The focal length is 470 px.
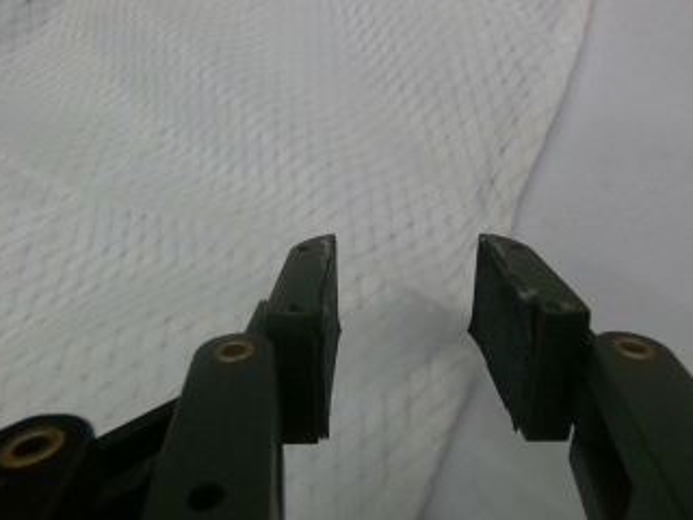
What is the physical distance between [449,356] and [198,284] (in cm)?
8.6

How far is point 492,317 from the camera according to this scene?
3.71 inches

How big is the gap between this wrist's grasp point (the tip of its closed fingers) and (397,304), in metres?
0.04

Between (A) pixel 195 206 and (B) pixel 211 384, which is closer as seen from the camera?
(B) pixel 211 384

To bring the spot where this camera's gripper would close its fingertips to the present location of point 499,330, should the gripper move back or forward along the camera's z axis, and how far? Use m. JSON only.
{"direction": "back", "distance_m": 0.021}

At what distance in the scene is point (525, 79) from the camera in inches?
7.07

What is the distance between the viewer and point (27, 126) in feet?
0.72

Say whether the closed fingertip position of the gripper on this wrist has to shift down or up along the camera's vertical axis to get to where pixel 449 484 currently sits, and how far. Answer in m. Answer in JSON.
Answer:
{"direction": "down", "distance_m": 0.050}

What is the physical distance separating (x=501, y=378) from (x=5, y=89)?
263 mm

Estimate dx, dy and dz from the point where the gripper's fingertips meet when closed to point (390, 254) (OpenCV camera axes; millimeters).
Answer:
(-2, -10, 44)

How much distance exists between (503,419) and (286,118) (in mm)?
139

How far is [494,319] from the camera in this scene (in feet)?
0.31

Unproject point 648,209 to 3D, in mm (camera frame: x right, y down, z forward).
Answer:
(98, -17, 145)

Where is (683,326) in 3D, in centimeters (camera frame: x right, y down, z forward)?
(9.6, 1.9, 12.7)

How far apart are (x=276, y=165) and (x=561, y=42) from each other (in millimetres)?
126

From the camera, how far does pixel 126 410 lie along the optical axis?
134 millimetres

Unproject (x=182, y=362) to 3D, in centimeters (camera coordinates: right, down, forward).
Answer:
(-5.0, 3.2, 14.8)

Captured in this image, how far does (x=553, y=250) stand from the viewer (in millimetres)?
145

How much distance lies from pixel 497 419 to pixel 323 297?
7.2cm

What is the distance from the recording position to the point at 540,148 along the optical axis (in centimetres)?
16.4

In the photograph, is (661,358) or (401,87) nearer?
(661,358)

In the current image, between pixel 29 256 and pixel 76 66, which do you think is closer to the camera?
pixel 29 256

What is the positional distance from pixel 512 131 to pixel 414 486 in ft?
0.41

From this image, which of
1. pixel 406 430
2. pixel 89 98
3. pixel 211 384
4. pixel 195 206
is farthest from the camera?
pixel 89 98

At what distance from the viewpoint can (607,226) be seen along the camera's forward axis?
5.72 inches

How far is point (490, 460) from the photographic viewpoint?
0.12m

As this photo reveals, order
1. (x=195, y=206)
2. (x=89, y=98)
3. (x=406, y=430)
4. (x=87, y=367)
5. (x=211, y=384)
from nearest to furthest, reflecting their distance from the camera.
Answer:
(x=211, y=384) → (x=406, y=430) → (x=87, y=367) → (x=195, y=206) → (x=89, y=98)
